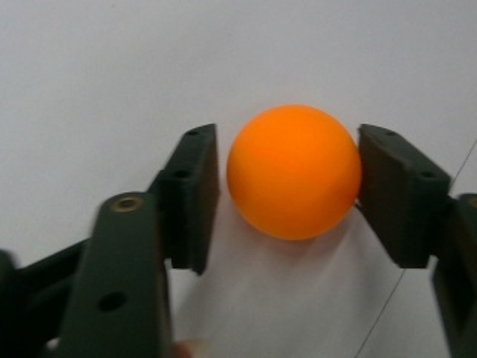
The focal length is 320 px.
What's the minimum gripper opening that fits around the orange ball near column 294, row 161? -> 3.6 centimeters
